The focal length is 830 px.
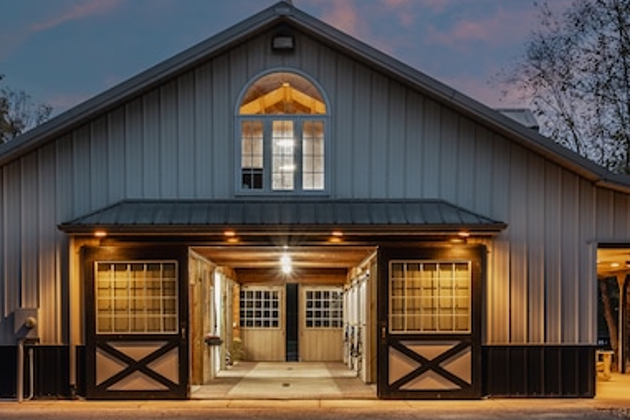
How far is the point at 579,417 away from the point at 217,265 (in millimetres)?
9550

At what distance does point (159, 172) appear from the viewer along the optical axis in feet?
45.3

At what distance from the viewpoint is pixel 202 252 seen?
52.1 ft

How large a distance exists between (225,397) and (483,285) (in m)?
4.64

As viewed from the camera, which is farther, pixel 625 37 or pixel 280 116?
pixel 625 37

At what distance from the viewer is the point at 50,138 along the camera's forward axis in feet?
44.7

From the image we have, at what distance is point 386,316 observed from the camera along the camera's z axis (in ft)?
43.8

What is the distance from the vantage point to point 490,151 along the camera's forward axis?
13725 mm

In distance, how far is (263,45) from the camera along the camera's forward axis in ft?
45.7

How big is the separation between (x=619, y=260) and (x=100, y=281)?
10657 millimetres

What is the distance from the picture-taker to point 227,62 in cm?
1389

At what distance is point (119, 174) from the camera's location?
13.8 m

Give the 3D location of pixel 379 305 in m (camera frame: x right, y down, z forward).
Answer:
(1.04, 1.54, 13.36)

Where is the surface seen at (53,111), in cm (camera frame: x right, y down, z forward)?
(-1353, -510, 4327)

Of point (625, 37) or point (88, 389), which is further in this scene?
point (625, 37)

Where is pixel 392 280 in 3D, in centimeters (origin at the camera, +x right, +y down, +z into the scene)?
(126, 114, 1337)

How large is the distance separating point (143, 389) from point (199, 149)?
399 cm

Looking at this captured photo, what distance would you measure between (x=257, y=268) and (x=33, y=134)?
10119mm

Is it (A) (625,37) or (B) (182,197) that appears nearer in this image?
(B) (182,197)

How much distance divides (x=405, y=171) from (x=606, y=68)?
11.6m

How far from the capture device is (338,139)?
13.8m
